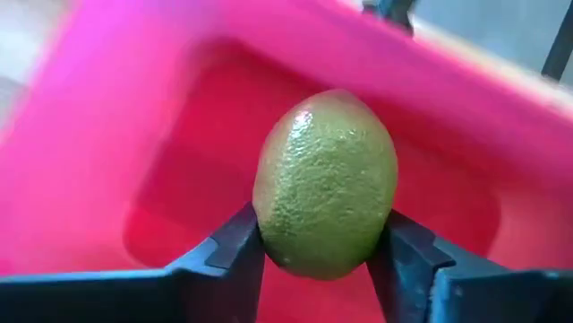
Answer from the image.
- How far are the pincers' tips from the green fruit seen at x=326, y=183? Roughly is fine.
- approx 3 centimetres
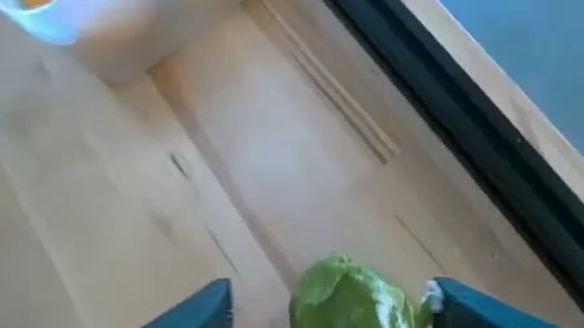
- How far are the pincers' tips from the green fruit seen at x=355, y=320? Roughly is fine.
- approx 4 centimetres
